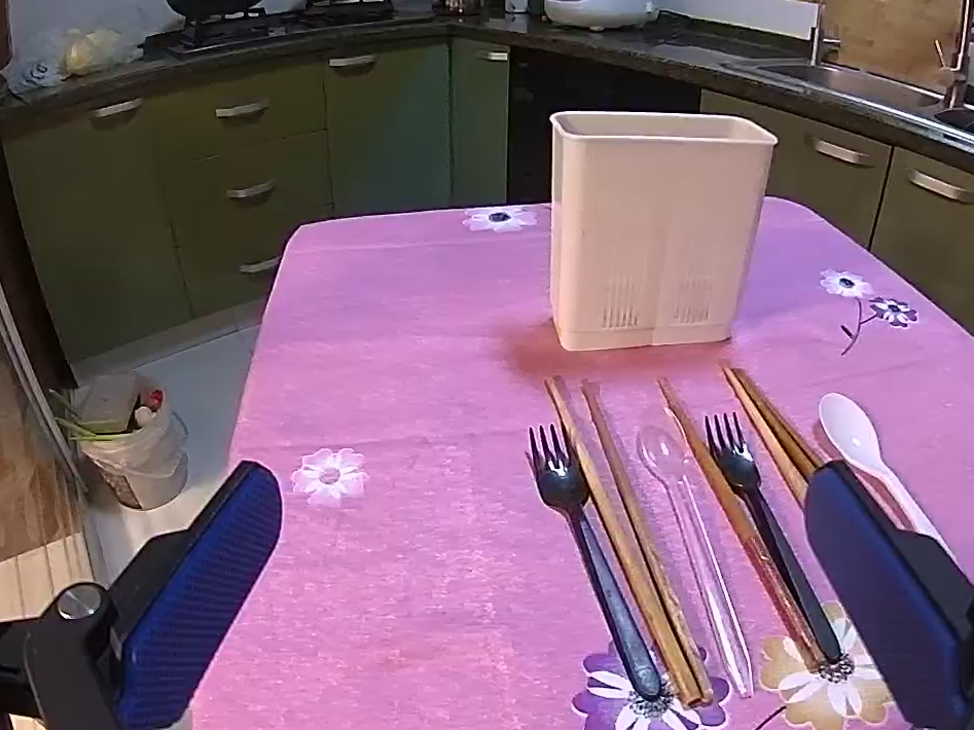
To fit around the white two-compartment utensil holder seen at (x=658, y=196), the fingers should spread 5 in.
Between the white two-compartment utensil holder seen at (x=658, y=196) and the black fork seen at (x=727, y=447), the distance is 6 in.
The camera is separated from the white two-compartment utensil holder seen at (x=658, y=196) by 15 in.
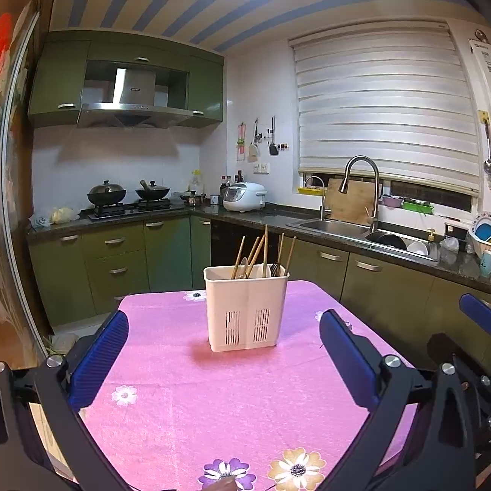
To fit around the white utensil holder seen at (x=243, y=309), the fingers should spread 5 in.
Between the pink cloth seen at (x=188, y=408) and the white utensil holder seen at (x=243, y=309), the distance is 8 in.
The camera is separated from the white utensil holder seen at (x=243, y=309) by 15 in.
